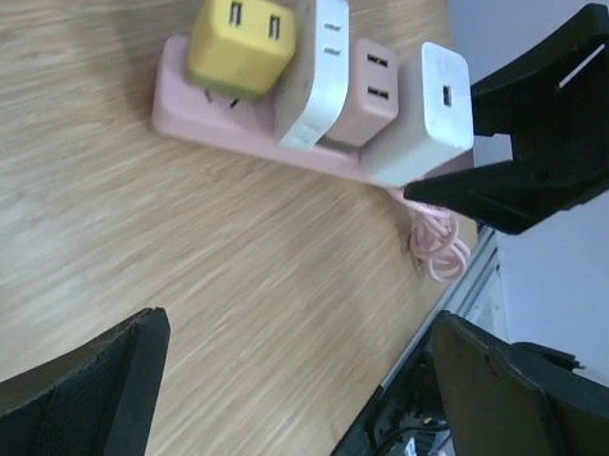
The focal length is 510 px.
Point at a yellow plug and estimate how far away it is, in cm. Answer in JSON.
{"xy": [241, 41], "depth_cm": 21.2}
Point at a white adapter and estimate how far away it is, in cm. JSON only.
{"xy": [310, 92], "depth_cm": 21.3}
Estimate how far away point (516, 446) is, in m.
0.09
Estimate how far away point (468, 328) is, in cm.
12.6
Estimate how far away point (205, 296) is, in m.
0.30
